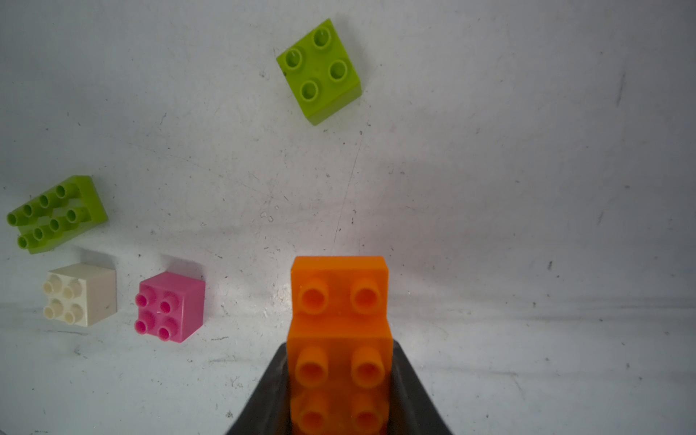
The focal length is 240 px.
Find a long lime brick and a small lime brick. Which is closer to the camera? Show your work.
Long lime brick: pixel (57, 216), depth ≈ 16.1 cm
Small lime brick: pixel (319, 69), depth ≈ 12.1 cm
Compare the depths: 12.1 < 16.1
Closer: small lime brick
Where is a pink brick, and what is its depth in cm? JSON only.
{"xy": [169, 307], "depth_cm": 14.7}
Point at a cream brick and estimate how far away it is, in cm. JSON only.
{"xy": [80, 294], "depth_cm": 15.7}
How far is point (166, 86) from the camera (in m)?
0.15
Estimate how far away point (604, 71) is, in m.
0.12
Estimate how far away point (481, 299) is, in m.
0.14
